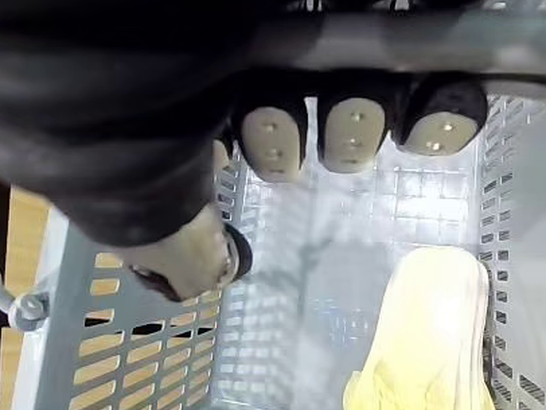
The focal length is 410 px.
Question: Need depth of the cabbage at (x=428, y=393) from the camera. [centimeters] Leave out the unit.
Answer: 25.3

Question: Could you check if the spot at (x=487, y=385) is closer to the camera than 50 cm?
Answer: Yes.

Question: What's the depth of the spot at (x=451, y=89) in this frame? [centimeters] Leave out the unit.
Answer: 7.6

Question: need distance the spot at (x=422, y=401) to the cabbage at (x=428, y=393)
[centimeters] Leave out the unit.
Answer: 0.6

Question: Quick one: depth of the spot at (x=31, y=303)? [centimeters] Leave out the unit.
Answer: 16.9

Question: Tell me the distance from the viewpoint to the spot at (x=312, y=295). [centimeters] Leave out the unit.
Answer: 32.9

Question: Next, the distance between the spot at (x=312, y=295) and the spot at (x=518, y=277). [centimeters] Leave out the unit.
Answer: 15.0

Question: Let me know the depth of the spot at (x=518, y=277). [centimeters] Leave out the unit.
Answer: 22.5

